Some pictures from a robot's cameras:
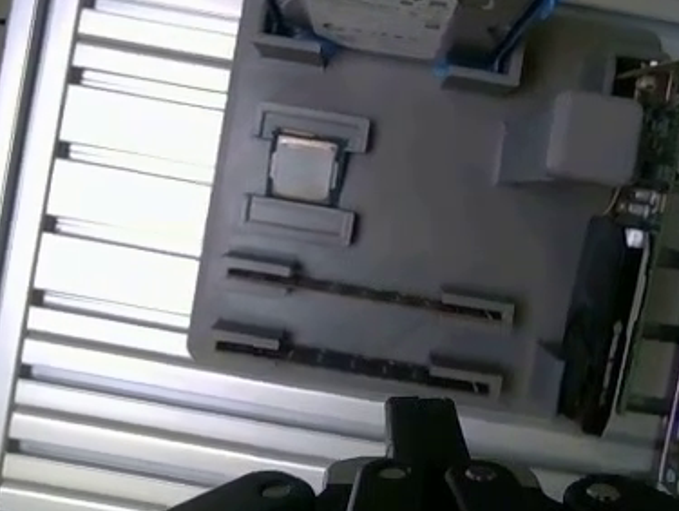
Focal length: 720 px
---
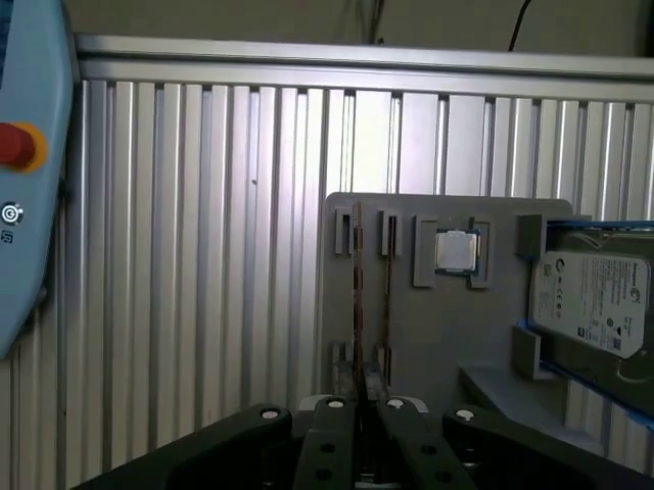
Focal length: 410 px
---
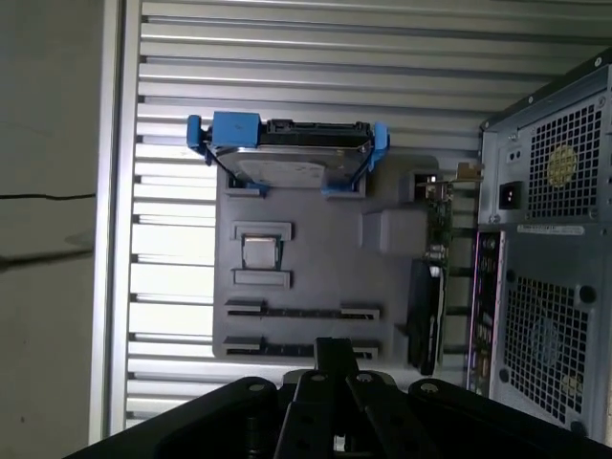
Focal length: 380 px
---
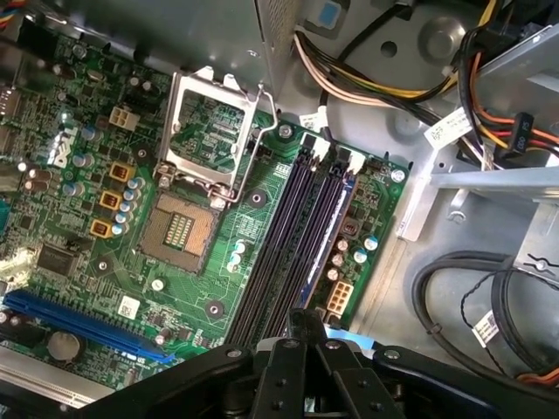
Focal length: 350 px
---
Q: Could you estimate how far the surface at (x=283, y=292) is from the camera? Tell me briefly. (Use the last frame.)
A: Roughly 20.9 cm.
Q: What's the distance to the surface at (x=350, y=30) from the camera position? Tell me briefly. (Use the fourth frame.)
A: Close to 21.0 cm.
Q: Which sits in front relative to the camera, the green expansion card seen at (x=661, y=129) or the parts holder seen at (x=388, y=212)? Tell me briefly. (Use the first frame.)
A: The green expansion card, I think.
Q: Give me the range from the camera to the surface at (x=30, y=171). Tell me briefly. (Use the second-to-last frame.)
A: Approximately 116.8 cm.
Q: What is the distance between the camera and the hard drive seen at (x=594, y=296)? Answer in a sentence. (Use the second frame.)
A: Its depth is about 25.5 cm.
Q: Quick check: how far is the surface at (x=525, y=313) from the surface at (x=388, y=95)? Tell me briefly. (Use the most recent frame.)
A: 16.8 cm
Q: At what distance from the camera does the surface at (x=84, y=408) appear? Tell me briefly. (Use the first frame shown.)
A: Maybe 38.6 cm.
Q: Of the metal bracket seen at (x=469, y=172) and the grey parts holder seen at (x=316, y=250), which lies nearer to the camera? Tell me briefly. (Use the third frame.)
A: Looks like the metal bracket.
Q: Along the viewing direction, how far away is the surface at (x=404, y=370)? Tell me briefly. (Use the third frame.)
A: Approximately 37.4 cm.
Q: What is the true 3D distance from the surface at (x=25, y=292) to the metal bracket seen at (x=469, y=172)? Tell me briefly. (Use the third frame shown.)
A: Somewhere around 134.9 cm.
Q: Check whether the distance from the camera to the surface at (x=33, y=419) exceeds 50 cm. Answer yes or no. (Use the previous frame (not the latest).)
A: yes
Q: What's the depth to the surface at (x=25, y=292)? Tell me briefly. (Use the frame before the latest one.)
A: 115.4 cm.
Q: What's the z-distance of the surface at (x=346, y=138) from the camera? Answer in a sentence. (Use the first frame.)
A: It's about 35.2 cm away.
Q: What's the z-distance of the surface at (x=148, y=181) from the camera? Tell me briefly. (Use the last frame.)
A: Maybe 21.1 cm.
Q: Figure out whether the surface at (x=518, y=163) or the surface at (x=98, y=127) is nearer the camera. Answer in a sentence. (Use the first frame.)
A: The surface at (x=518, y=163) is nearer.
